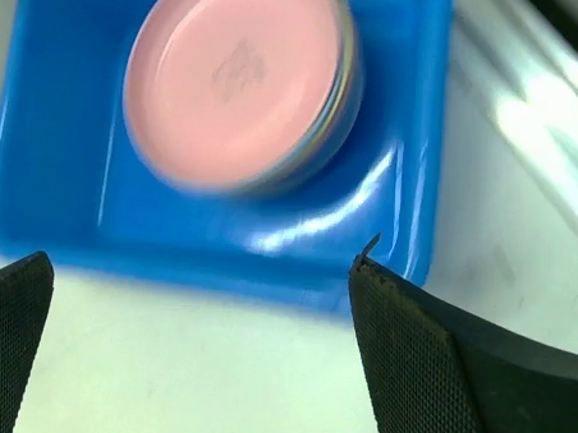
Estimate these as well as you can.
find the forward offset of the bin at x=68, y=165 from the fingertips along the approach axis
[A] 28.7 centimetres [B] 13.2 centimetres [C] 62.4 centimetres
A

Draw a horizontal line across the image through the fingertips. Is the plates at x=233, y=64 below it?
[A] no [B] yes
A

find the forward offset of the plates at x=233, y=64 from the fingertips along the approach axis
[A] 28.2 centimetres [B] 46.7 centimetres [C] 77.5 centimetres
A

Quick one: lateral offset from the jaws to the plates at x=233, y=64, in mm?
right 15 millimetres

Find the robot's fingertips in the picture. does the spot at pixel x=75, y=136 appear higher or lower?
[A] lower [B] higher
B

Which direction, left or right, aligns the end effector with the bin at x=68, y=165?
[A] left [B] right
A

